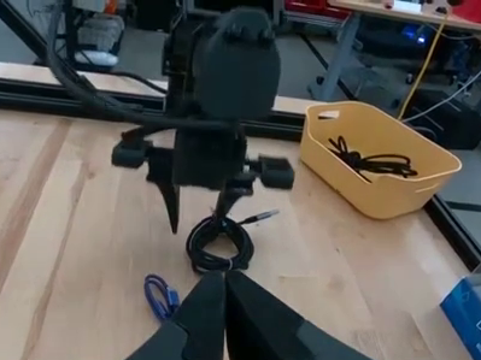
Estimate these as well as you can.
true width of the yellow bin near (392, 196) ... 20 centimetres.
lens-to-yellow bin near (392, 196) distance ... 49 centimetres.
